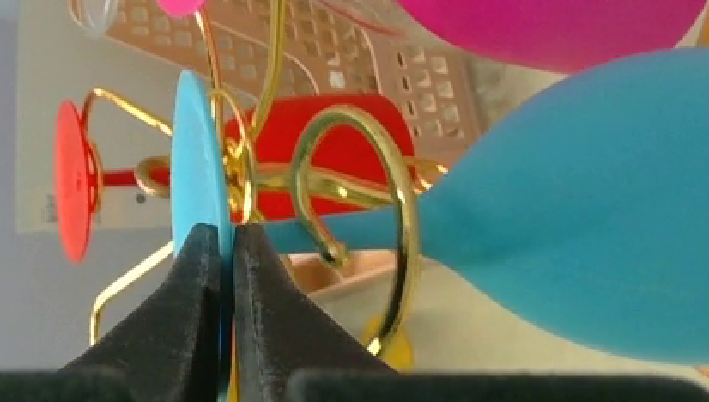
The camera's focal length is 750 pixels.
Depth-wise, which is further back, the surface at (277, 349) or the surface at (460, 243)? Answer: the surface at (460, 243)
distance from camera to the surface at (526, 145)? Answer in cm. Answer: 16.8 cm
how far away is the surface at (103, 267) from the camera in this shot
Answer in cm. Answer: 97.9 cm
